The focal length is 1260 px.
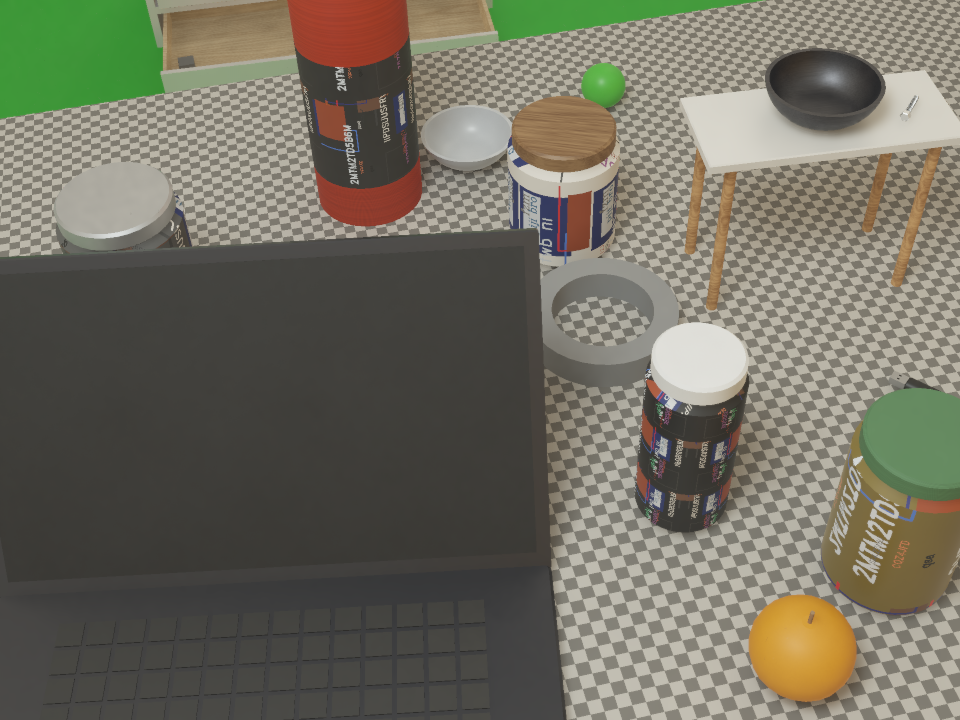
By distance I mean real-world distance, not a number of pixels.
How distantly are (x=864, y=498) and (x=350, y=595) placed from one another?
316mm

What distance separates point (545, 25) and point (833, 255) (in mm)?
1957

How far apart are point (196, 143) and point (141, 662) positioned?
0.528 metres

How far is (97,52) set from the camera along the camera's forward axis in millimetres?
2819

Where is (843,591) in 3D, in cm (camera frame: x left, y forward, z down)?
(-22.5, 78.0, 14.3)

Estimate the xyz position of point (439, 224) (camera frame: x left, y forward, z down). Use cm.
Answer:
(3.4, 104.2, -11.2)

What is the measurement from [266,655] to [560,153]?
1.355 ft

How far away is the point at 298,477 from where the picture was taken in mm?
776

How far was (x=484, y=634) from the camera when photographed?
76.4 centimetres

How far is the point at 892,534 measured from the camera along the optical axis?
0.718 metres

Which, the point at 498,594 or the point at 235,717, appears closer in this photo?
the point at 235,717

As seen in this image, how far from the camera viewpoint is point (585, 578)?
0.804 meters

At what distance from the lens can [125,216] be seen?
85.2 centimetres

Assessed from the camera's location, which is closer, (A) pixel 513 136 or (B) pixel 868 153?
(B) pixel 868 153

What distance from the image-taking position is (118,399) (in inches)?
29.87

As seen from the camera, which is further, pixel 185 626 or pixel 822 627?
pixel 185 626

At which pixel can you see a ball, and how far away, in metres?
(603, 84), 1.114 metres

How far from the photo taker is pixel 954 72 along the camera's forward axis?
1163 millimetres
